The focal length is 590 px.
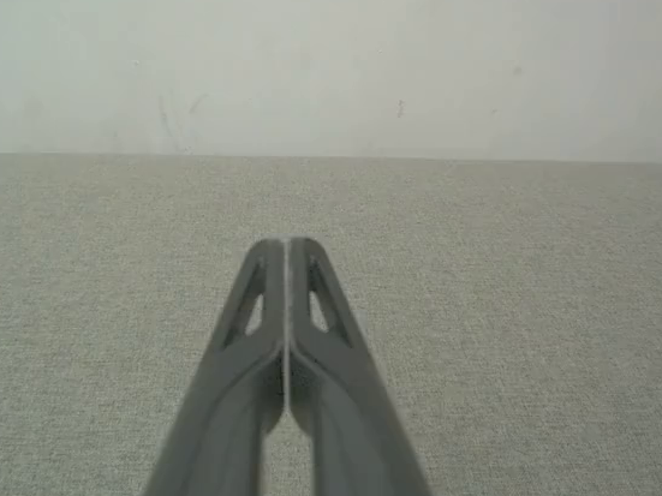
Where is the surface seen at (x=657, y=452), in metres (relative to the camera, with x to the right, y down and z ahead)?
(0.138, 0.086, 0.268)

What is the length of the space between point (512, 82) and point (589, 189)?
0.229 meters

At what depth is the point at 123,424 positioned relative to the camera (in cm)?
26.4

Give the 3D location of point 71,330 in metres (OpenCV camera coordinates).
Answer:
(-0.134, 0.042, 0.308)

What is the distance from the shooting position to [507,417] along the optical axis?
0.277 metres

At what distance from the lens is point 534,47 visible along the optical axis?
621mm

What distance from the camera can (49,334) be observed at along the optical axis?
0.998 feet

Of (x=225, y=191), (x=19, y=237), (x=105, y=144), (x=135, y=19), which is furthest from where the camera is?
(x=105, y=144)

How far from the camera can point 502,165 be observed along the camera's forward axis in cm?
48.9

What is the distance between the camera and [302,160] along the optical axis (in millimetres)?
487

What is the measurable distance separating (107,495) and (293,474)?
74mm

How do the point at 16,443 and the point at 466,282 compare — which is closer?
the point at 16,443

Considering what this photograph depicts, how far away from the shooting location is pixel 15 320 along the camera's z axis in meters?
0.313

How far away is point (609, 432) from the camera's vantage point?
0.274m

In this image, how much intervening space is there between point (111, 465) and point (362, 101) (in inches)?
18.89

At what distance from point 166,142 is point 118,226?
11.15 inches

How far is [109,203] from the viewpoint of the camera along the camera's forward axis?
0.419m

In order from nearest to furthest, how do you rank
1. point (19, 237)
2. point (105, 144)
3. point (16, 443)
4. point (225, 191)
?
point (16, 443) < point (19, 237) < point (225, 191) < point (105, 144)

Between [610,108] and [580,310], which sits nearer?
[580,310]

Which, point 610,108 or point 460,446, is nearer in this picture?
point 460,446

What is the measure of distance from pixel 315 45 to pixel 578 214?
0.316 metres

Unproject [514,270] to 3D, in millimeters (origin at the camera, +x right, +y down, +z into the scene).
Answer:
(108, 13, 362)

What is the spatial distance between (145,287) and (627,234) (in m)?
0.312
